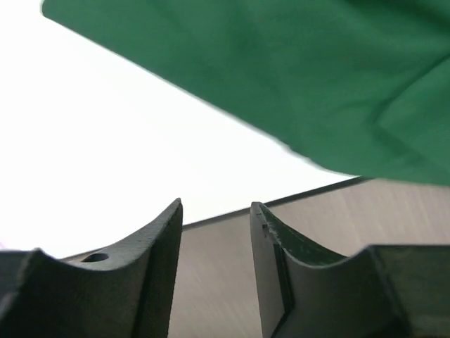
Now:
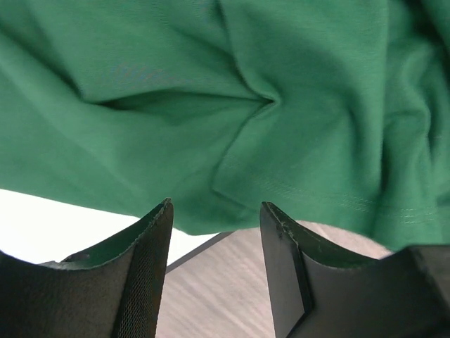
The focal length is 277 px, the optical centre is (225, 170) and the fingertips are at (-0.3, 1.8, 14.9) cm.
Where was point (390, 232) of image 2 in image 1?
out of view
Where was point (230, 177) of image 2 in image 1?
[401, 116]
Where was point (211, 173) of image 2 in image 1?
[377, 108]
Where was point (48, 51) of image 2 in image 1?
out of view
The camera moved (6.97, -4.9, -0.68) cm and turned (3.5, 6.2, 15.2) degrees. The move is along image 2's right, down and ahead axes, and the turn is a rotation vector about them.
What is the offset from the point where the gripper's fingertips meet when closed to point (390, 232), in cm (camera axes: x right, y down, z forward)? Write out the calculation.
Match in image 1: out of view, so can't triangulate
Depth: about 17.1 cm
Right of the camera = (x - centre x) * depth / focal length = (390 - 225) * 17.1 / 277 = 10.2 cm
Down from the camera = (y - centre y) * depth / focal length = (232 - 170) * 17.1 / 277 = 3.8 cm
From the fingertips = (right, down, depth) - fingertips = (10.2, 3.8, 17.1) - (-0.3, 1.8, 14.9) = (10.5, 2.0, 2.2) cm
Would closing now pinch that exact spot? no
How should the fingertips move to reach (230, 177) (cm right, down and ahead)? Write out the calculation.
Match in image 1: (401, 116)
Lens distortion: small
With the camera's turn undone = (401, 116) rotated by (-3.5, -6.2, -15.2) degrees = (343, 98)
Shift in x = 343 - 230 = 113 px
Pixels from centre = 343 - 225 = 118 px
Depth = (focal length * move right - pixels from centre * move ahead) / shift = (277 * 6.97 - 118 * (-0.68)) / 113 = (1930.69 - (-80.24)) / 113 = 2010.93 / 113 = 17.8 cm
Right of the camera = (x - centre x) * depth / focal length = (230 - 225) * 17.8 / 277 = 0.3 cm
Down from the camera = (y - centre y) * depth / focal length = (177 - 170) * 17.8 / 277 = 0.4 cm
From the fingertips = (right, down, depth) - fingertips = (0.3, 0.4, 17.8) - (-0.3, 1.8, 14.9) = (0.6, -1.4, 2.9) cm
Would closing now pinch that exact spot? no
